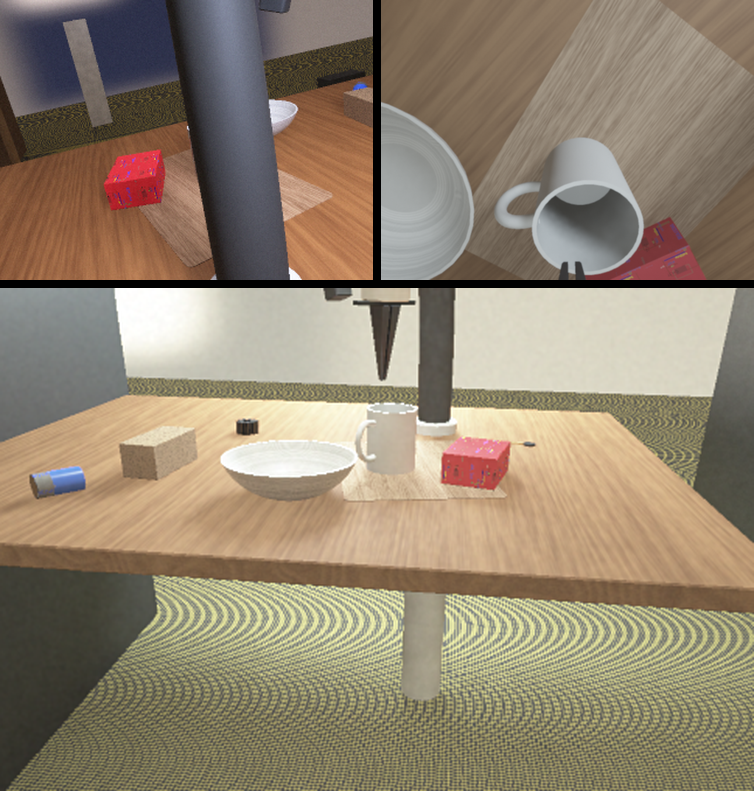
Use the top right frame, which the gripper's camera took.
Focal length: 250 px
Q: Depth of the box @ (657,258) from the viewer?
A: Roughly 9.5 in.
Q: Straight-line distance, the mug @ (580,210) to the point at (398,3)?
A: Somewhere around 9.8 in.
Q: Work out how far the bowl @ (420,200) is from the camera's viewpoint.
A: That's 10.6 in.
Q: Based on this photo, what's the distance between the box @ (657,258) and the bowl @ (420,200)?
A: The distance is about 9.7 in.
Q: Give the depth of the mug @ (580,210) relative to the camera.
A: 10.3 in from the camera.
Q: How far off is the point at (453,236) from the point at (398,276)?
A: Just about 2.6 in.
